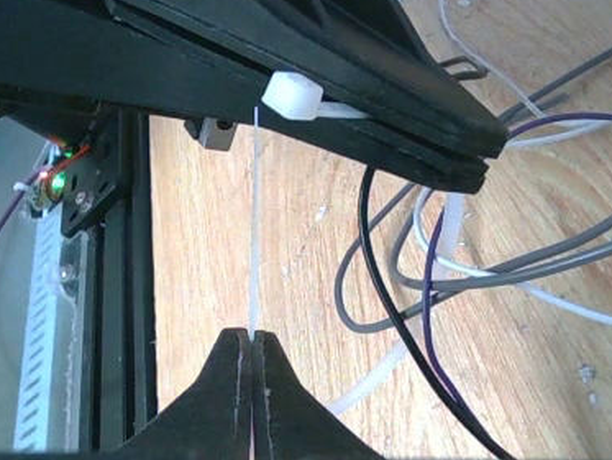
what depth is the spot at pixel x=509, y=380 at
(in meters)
roughly 0.194 m
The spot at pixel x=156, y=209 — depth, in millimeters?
roughly 387 mm
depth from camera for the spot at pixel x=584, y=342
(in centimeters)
roughly 18.4 cm
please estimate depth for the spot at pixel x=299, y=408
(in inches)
roughly 3.7 in
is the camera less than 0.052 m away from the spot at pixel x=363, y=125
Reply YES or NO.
NO
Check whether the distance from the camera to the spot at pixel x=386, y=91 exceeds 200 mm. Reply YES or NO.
NO
